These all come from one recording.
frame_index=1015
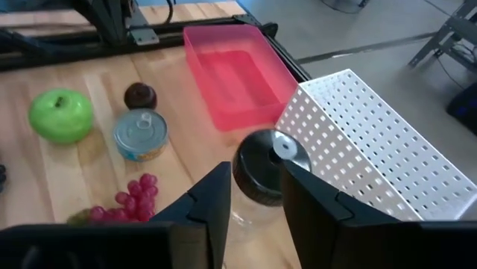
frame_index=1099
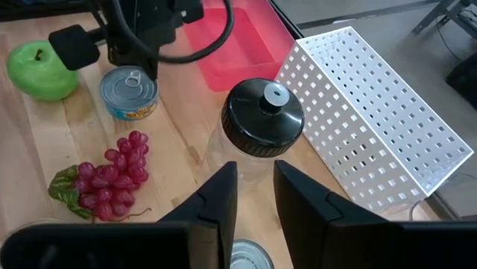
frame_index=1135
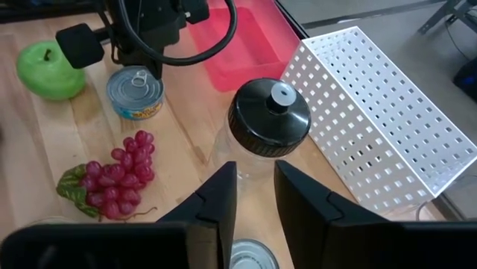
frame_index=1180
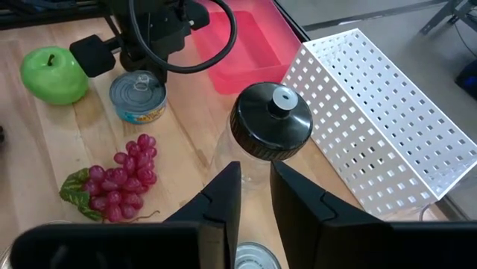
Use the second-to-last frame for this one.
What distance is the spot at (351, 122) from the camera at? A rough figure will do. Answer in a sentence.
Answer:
The depth of the spot at (351, 122) is 14 in.
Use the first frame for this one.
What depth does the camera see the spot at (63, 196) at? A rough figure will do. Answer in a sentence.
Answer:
The spot at (63, 196) lies at roughly 13 in from the camera.
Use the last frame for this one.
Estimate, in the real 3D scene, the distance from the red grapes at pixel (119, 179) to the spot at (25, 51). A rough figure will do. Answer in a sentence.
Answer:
The spot at (25, 51) lies at a distance from the red grapes at pixel (119, 179) of about 12 in.
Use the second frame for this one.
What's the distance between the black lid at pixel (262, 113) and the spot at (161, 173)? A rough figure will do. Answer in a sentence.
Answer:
The distance of the black lid at pixel (262, 113) from the spot at (161, 173) is about 9 in.
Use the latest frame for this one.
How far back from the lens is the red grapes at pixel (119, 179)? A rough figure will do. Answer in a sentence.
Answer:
The red grapes at pixel (119, 179) has a depth from the camera of 12 in.
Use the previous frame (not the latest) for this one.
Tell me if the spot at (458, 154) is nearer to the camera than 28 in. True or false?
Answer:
true
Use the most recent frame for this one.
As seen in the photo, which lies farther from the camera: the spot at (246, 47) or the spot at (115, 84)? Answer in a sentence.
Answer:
When the spot at (246, 47) and the spot at (115, 84) are compared by camera distance, the farther is the spot at (246, 47).
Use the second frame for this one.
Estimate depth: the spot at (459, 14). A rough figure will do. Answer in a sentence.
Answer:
The distance between the lens and the spot at (459, 14) is 94 in.
